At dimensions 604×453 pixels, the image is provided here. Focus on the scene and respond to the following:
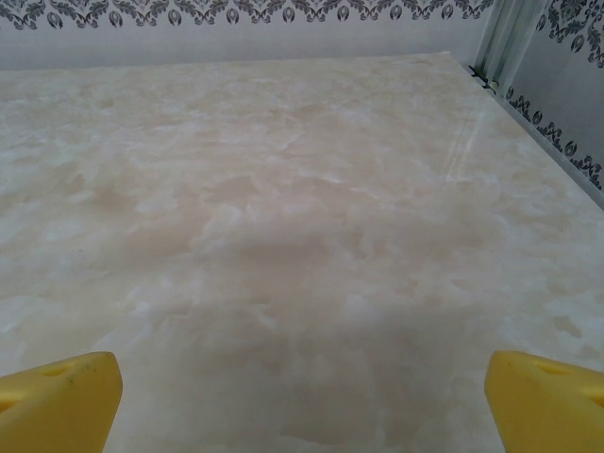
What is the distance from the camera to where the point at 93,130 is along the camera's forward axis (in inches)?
12.28

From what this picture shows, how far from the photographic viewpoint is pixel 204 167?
0.28m

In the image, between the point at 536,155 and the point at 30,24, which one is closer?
the point at 536,155

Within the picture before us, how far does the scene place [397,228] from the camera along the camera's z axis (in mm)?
239

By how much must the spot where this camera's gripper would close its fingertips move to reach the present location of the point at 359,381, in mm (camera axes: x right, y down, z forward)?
(26, 35, 78)

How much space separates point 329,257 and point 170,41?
0.33 m

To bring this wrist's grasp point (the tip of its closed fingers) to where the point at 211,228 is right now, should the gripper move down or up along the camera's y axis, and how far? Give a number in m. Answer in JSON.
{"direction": "up", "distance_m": 0.036}

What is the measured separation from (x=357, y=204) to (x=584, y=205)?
6.34 inches

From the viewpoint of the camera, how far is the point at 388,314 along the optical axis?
0.643 ft

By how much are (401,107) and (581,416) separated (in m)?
0.32

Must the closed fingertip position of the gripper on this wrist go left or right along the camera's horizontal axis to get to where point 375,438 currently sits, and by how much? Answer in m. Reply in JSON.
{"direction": "right", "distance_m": 0.030}

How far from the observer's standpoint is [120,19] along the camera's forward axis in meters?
0.38

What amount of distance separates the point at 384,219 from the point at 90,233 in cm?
18.8

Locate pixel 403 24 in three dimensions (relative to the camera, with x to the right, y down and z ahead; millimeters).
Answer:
(115, -235, 418)

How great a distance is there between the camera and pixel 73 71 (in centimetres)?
38.8

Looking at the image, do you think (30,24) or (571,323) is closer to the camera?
(571,323)

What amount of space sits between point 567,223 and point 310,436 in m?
0.22

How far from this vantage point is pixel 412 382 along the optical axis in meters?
0.17

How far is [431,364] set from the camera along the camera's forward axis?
178mm

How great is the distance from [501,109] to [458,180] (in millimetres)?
131

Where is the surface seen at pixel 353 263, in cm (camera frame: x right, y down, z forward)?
(3.0, 2.0, 21.9)

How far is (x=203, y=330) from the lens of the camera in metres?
0.19

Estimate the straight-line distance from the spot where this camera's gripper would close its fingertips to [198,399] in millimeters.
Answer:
94

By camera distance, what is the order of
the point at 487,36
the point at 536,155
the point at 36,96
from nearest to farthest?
1. the point at 536,155
2. the point at 36,96
3. the point at 487,36

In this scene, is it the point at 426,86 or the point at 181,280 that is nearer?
the point at 181,280

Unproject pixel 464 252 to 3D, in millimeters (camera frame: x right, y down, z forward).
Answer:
(99, 13, 226)

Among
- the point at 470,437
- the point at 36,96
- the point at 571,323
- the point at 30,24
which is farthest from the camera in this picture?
the point at 30,24
